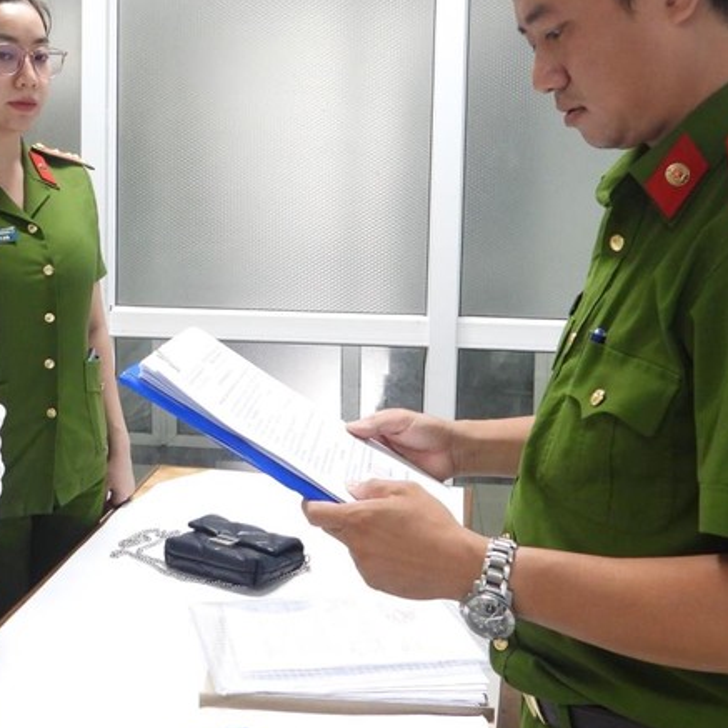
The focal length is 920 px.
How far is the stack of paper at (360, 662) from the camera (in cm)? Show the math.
Edge pixels: (202, 654), (485, 654)
True size ≈ 38.2 cm
Size in the image = 485 - 202 = 283 px
Depth = focal length × true size / size in the image = 920 × 38.2 / 283 = 124.2 cm
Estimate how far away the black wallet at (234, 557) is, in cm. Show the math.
Edge pixels: (167, 537), (298, 572)
True size ≈ 22.7 cm
Size in the image = √((298 - 167)² + (572 - 537)²) = 136 px
Depth = focal length × true size / size in the image = 920 × 22.7 / 136 = 153.6 cm
